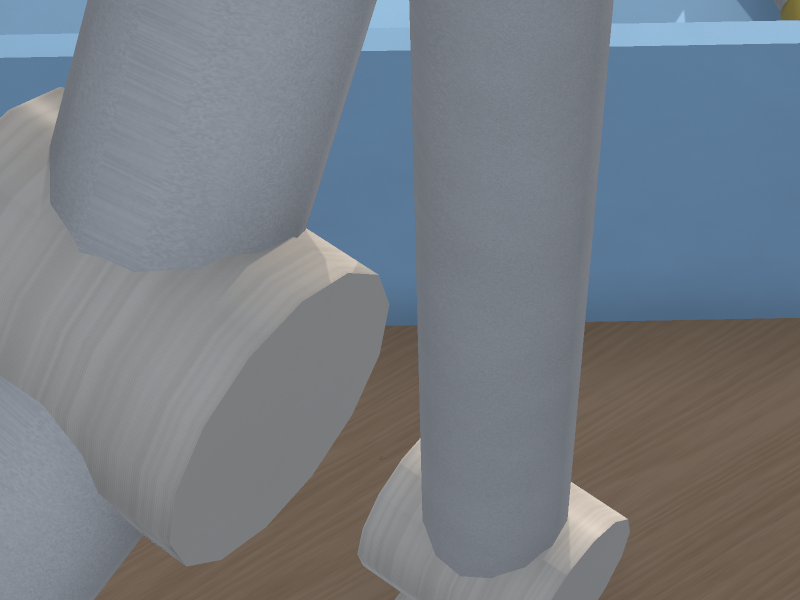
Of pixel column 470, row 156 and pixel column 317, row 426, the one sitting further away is pixel column 470, row 156.
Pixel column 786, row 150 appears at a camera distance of 84.8 cm.
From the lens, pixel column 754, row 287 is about 92.2 cm away.
